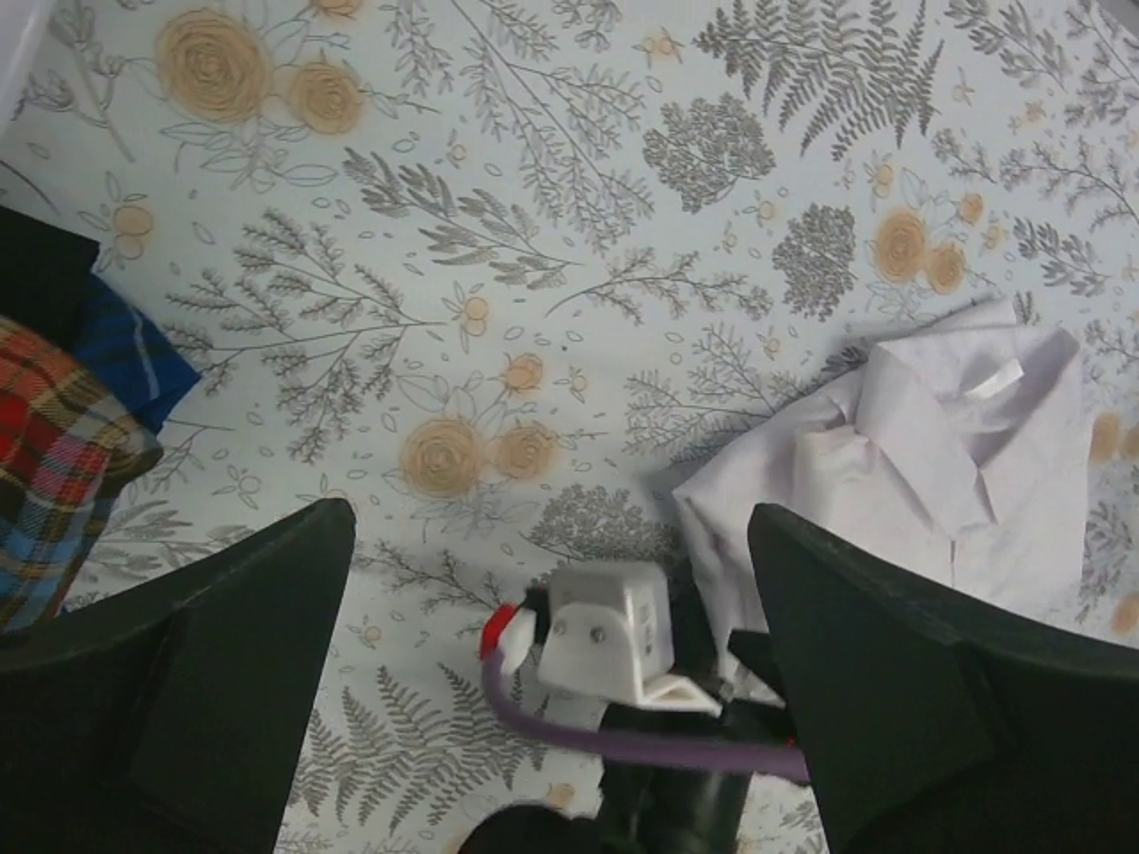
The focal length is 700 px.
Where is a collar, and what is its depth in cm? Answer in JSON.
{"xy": [922, 374], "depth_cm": 39.4}
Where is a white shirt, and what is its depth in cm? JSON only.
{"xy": [938, 454], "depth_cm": 38.9}
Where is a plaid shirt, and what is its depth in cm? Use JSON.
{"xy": [73, 445], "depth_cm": 18.8}
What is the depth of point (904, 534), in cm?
39.2
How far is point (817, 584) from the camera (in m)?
0.112
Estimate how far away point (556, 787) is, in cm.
40.3
